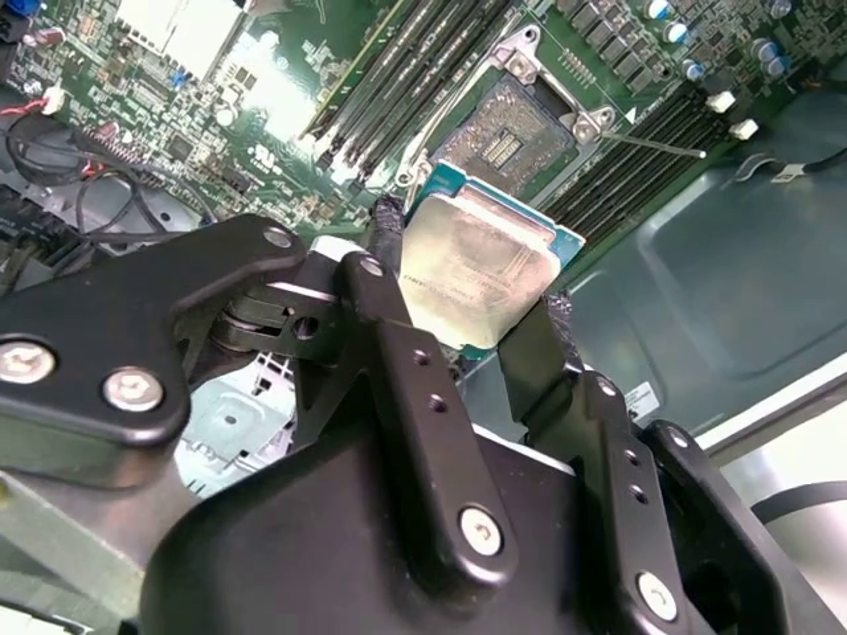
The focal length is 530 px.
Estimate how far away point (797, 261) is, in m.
0.21
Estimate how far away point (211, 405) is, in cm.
28.1
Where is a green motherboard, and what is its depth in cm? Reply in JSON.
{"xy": [295, 111], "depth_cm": 27.0}
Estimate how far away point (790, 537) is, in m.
0.30
